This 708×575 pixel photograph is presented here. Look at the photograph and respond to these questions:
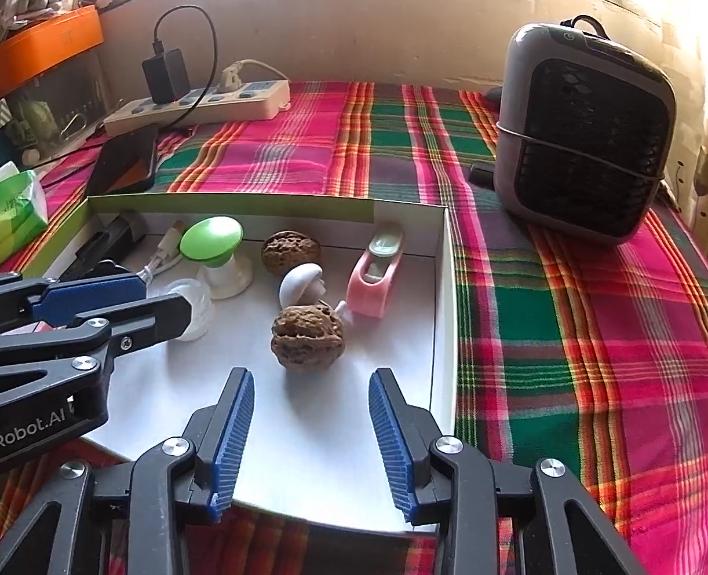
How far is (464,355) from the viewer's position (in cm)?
15.9

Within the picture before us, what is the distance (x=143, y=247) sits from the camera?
20.6cm

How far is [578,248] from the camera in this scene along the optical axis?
20.7cm

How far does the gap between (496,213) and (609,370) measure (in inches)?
5.01

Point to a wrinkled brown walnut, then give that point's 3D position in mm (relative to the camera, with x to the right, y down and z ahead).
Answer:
(306,337), at (-18, 19, 136)

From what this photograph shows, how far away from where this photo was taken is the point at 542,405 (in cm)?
13.9

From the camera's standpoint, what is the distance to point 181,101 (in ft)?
1.137

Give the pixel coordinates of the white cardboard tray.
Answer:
(442, 306)

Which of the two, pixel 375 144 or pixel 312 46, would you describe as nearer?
pixel 375 144

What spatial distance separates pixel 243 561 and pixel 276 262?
136 millimetres

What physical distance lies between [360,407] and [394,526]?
0.167 feet

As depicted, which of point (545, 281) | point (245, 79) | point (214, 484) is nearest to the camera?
point (214, 484)

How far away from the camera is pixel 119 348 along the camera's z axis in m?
0.099

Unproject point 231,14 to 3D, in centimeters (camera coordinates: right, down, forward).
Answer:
(-16.4, -40.4, 38.7)

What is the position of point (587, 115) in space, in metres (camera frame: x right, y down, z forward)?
(0.135, -0.095, 0.152)

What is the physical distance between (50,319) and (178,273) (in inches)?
3.52

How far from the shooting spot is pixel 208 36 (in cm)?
41.1

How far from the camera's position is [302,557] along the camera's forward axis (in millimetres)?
101

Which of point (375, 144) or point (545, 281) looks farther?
point (375, 144)
